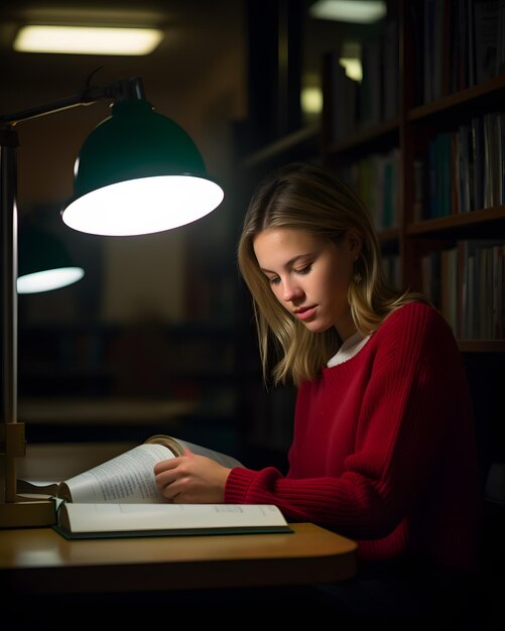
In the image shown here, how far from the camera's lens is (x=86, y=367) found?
4812mm

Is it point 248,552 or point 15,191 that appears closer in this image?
point 248,552

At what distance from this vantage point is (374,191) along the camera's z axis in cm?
257

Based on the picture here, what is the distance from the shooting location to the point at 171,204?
1466mm

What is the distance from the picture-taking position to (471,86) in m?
2.04

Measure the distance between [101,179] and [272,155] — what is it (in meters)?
2.11

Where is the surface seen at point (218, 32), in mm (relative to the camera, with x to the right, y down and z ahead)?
(-186, -1536, 4699)

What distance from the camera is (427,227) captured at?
2.17 metres

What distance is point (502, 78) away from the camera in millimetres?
1886

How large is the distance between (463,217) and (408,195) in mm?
274

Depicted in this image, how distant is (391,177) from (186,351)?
2578 millimetres

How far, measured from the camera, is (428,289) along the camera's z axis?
2.23 m

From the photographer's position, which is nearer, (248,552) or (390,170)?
(248,552)

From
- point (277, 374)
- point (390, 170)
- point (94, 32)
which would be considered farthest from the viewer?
point (94, 32)

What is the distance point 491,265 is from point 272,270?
71 cm

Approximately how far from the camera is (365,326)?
1.48 meters

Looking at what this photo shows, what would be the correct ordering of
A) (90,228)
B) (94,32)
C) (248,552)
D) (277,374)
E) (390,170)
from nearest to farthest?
(248,552) → (90,228) → (277,374) → (390,170) → (94,32)

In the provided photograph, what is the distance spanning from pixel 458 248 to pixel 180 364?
2917 millimetres

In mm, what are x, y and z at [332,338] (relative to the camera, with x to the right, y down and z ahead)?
(156, 44, 1696)

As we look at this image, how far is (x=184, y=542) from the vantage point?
0.99 m

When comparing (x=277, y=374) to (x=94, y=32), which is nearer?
(x=277, y=374)

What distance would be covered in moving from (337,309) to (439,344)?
0.87 ft

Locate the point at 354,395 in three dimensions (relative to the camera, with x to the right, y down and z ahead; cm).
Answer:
(17, 13, 144)
